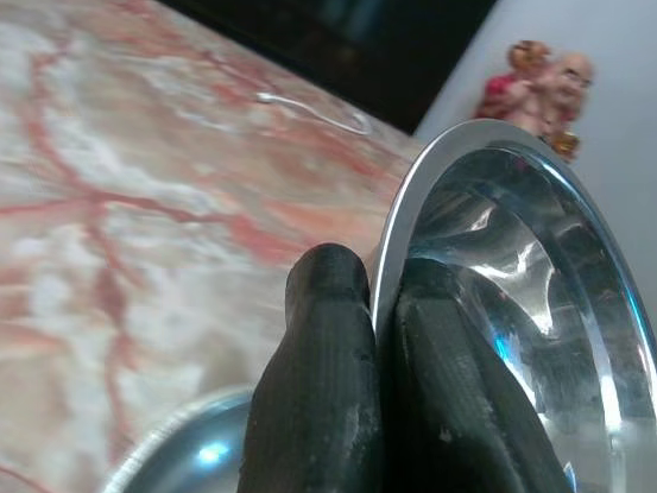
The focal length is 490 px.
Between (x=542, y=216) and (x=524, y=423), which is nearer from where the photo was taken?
(x=524, y=423)

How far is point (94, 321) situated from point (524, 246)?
208 mm

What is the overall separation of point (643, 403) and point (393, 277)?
0.427 feet

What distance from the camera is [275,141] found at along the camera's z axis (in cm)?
54.3

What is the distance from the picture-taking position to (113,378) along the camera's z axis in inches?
9.01

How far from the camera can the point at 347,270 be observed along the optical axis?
87 millimetres

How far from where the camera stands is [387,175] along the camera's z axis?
64.8 cm

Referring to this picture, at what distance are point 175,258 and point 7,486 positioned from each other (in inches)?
6.29

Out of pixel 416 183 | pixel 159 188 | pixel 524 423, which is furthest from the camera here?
pixel 159 188

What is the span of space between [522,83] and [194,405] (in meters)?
1.205

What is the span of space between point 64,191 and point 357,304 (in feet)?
0.963

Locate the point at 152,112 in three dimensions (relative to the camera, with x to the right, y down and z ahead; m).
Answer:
(-0.164, -0.125, 0.452)

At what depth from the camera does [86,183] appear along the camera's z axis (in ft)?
1.069

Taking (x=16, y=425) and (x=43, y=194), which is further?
(x=43, y=194)

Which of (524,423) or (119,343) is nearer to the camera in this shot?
(524,423)

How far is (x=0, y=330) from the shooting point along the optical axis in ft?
0.720

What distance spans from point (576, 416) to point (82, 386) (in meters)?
0.205

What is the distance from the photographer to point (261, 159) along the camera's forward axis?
0.490 metres

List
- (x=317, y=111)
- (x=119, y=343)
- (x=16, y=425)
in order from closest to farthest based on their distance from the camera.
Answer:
(x=16, y=425) → (x=119, y=343) → (x=317, y=111)

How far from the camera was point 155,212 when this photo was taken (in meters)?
0.339

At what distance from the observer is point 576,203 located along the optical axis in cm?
15.3

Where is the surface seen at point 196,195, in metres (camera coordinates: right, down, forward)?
(-0.103, -0.040, 0.381)

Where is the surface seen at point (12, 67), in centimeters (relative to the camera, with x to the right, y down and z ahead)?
(-25.6, -14.6, 39.4)
